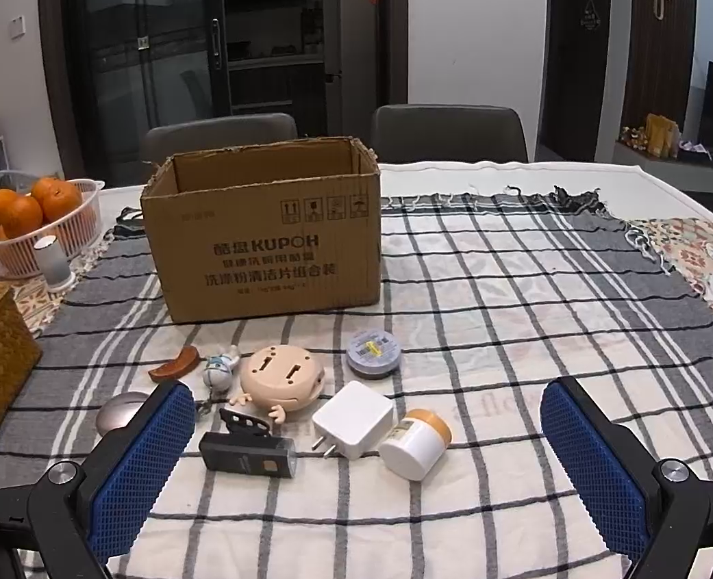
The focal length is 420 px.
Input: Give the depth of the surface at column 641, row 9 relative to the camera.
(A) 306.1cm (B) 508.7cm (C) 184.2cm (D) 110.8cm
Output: (C) 184.2cm
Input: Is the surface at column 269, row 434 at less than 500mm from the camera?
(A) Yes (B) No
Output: (A) Yes
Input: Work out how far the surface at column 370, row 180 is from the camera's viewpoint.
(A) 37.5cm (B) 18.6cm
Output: (A) 37.5cm
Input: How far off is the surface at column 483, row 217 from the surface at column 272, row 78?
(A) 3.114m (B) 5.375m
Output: (A) 3.114m
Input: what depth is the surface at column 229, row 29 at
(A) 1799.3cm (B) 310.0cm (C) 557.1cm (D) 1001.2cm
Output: (B) 310.0cm
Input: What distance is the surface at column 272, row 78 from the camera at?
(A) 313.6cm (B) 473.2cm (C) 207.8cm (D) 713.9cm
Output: (A) 313.6cm
